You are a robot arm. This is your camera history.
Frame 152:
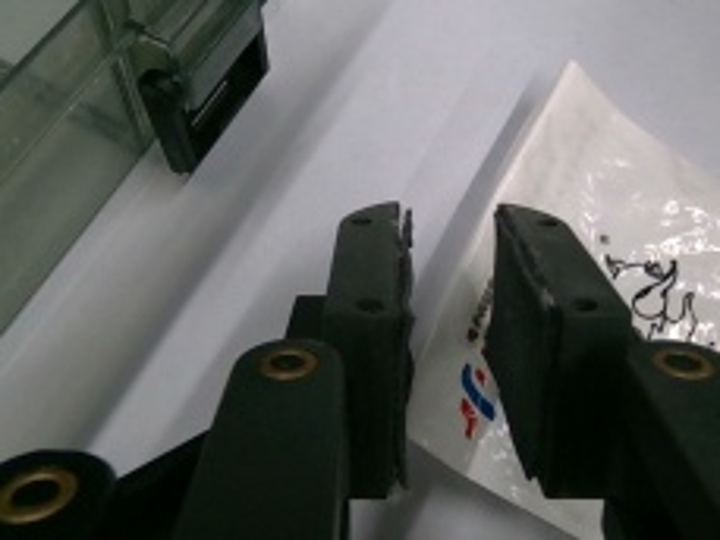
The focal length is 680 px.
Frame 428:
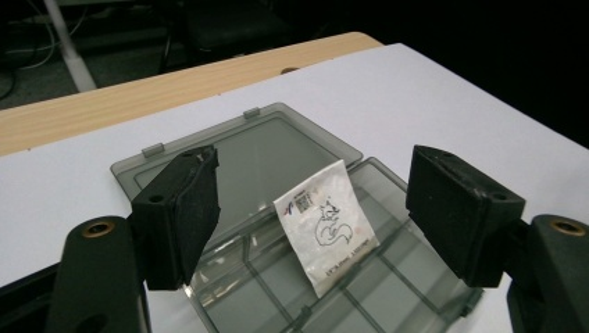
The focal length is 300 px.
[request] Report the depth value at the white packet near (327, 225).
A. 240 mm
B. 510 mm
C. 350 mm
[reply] A
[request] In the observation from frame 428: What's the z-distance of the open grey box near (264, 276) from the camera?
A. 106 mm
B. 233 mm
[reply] B
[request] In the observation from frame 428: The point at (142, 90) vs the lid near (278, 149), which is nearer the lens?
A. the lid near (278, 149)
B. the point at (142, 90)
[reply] A
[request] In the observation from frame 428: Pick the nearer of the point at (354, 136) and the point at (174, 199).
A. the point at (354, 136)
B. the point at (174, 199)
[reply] B
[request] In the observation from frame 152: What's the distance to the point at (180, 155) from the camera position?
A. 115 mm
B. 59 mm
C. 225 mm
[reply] A
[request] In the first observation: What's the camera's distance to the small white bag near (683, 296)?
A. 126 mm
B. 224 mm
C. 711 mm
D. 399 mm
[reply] A
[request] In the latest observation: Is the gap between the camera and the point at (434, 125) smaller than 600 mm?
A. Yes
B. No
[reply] A
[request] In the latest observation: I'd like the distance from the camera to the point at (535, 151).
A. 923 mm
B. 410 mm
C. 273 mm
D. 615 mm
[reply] B
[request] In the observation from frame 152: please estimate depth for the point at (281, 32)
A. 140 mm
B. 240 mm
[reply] A
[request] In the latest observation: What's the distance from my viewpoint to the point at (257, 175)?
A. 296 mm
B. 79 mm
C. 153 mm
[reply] A
